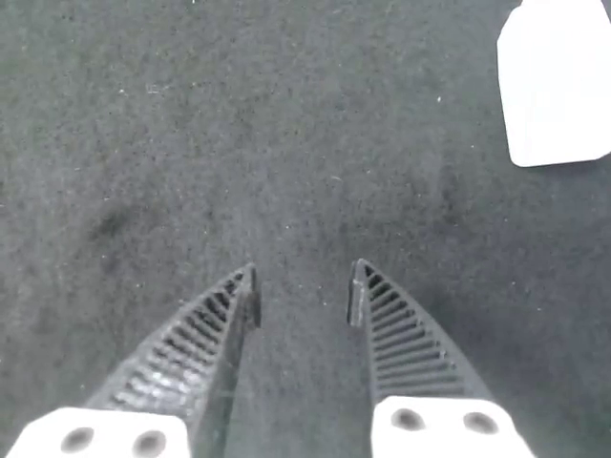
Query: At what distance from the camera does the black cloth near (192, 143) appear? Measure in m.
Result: About 0.165 metres
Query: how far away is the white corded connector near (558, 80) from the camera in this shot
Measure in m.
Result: About 0.139 metres
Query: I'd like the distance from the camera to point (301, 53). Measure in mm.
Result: About 161 millimetres
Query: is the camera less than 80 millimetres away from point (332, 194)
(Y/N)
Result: N
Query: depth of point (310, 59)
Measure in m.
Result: About 0.160 metres
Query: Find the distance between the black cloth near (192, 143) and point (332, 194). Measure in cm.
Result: About 5.8 centimetres
